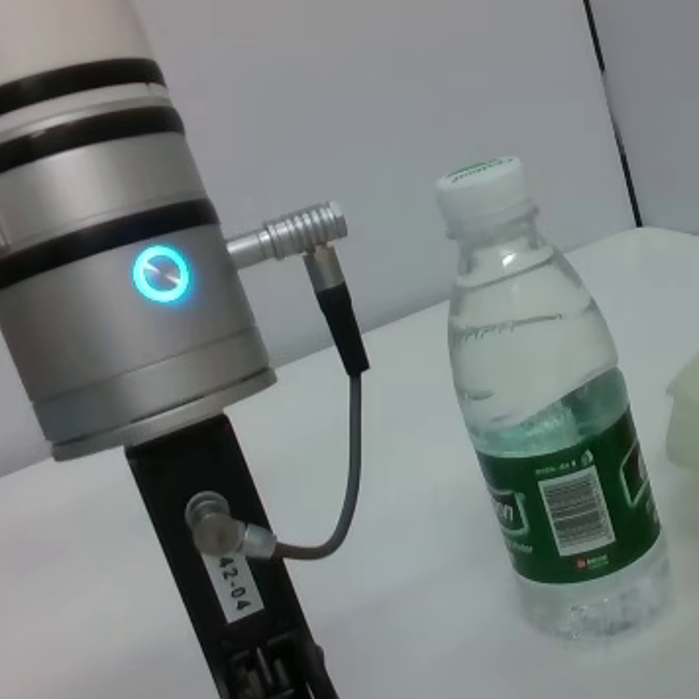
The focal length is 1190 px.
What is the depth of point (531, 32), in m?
0.894
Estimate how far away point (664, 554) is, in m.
0.449
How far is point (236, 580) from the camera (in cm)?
28.4
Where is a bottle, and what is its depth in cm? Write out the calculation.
Location: (550, 442)
Opposite edges: (478, 163), (609, 634)
Span in pixels = √((609 − 478)² + (634 − 163)²) = 489 px
Physical span ≈ 17.8 cm
Depth = focal length × physical span / span in pixels = 1190 × 17.8 / 489 = 43.3 cm
